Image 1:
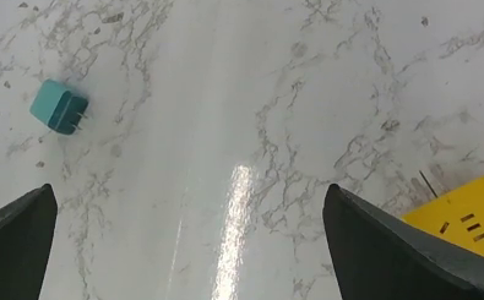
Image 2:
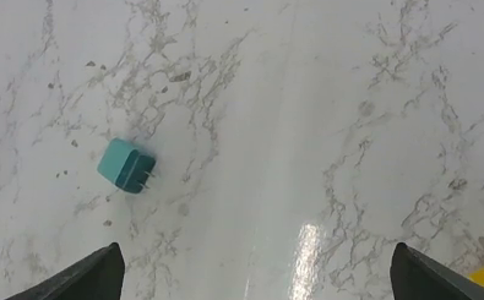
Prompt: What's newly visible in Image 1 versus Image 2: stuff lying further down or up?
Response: down

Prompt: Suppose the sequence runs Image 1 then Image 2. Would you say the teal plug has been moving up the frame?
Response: no

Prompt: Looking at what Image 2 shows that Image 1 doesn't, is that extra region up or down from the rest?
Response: up

